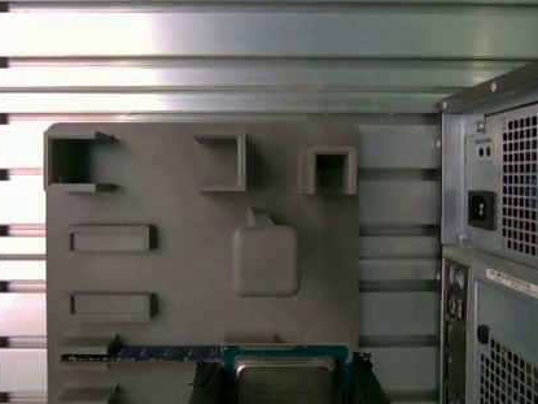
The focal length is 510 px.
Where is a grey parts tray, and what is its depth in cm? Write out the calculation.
Location: (198, 234)
Edge pixels: (47, 272), (357, 266)
Apparent span = sqrt((357 - 47)^2 + (272 - 266)^2) = 310 px
True span ≈ 21.7 cm
Distance = focal length * true span / apparent span = 510 * 21.7 / 310 = 35.7 cm
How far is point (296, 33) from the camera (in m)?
0.36
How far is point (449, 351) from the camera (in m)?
0.34
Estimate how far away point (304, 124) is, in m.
0.36
